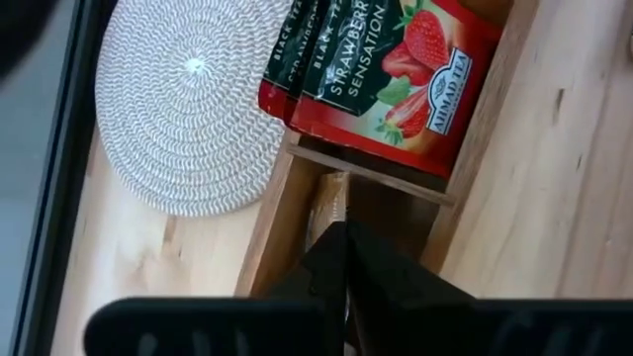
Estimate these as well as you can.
Need the farther of point (482, 245) and point (308, 81) from the camera.

Point (482, 245).

How far from the camera would you say point (581, 216) is? In metres, please.

~0.140 m.

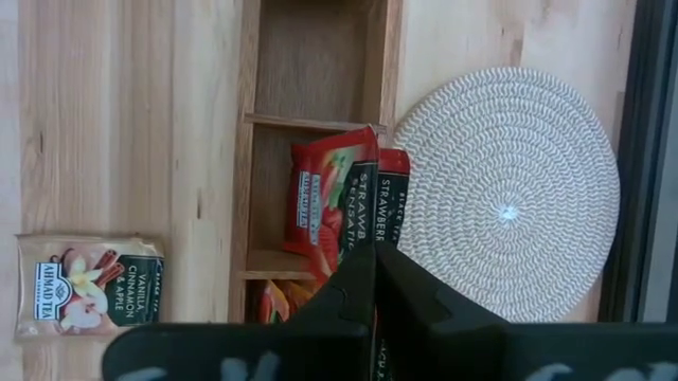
Need the farther of point (184, 308) and point (418, 269) from the camera.

Point (184, 308).

How far from the camera would you say point (534, 97) is? In metres, please.

~0.241 m.

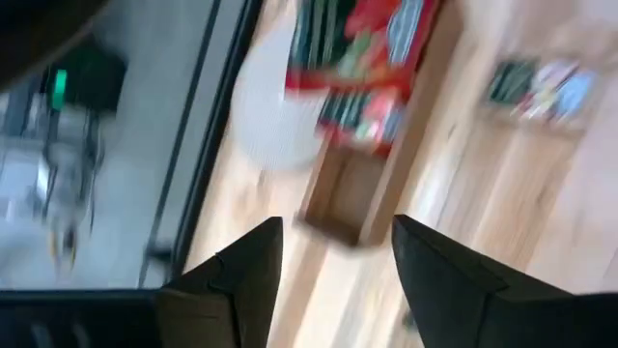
Need the farther of point (239, 117) and point (73, 168) from the camera.

Point (73, 168).

How far from the camera would you say point (262, 191) is? In metres, please.

~0.417 m.

